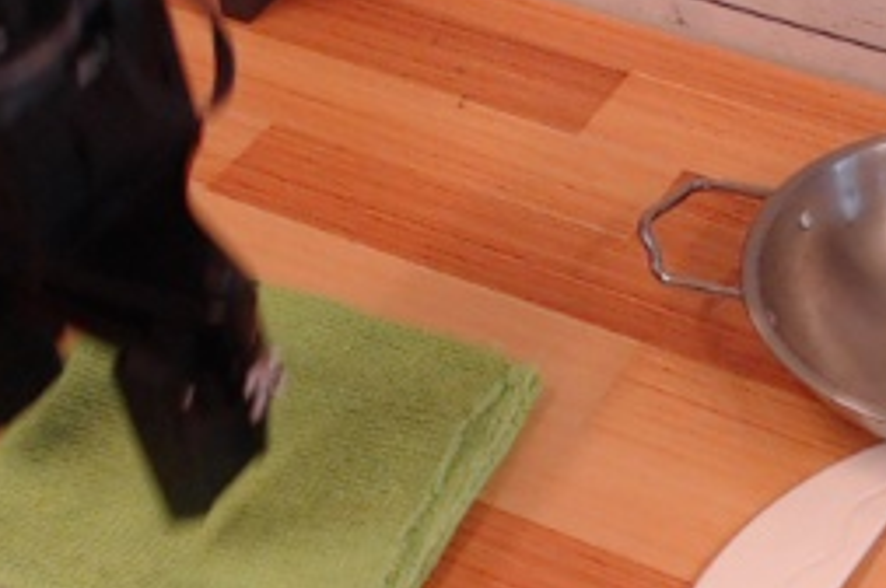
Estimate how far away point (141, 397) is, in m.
0.41
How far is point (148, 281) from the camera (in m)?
0.39
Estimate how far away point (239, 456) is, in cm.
44.3
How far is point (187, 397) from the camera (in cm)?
40.5
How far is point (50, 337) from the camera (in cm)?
46.6
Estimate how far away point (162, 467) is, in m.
0.42
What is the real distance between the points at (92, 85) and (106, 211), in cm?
2.6
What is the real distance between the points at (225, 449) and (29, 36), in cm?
10.2
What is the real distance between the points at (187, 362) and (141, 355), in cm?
0.9
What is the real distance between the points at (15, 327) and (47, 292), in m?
0.04
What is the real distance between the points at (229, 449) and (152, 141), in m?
0.07
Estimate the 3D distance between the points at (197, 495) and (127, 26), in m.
0.09
